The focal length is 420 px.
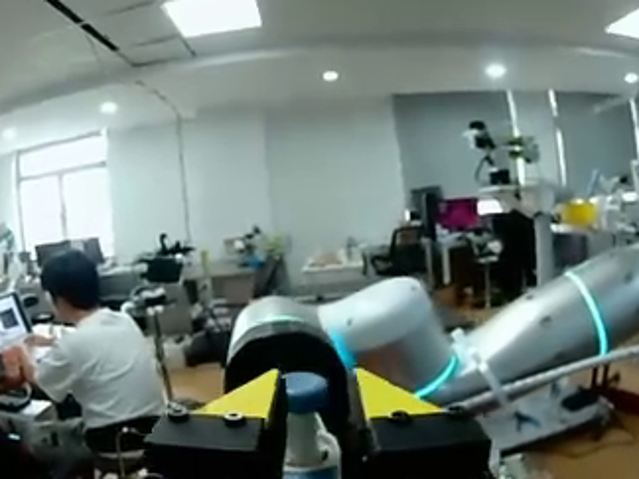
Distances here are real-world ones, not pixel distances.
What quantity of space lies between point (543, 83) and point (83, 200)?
614.3cm

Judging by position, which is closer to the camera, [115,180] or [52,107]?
[52,107]

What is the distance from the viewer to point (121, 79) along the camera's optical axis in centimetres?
312.5

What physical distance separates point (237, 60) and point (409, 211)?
110.02 inches

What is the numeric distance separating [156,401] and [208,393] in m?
1.475

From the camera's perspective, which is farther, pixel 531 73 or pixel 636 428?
pixel 531 73

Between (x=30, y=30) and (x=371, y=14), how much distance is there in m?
2.470

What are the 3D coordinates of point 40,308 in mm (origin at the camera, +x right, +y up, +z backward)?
(-3169, -832, -3977)

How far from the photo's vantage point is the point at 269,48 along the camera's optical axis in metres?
3.177

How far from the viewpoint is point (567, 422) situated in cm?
163.7

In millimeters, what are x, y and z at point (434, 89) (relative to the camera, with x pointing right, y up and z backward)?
(1423, 1823, -4773)

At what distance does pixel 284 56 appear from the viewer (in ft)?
10.712

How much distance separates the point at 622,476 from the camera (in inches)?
48.07

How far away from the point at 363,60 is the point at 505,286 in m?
2.779

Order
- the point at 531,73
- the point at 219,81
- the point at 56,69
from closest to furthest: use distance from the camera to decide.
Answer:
the point at 56,69 < the point at 219,81 < the point at 531,73

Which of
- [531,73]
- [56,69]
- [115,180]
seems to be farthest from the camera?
[115,180]

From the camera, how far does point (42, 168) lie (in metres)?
4.725

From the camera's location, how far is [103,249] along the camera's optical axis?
483.6cm

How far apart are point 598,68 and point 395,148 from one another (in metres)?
2.789

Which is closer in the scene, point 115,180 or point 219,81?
point 219,81

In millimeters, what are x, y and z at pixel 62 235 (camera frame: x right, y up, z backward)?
(-3401, 12, -4808)

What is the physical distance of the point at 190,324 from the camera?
136.41 inches

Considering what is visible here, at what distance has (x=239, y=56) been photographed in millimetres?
3167
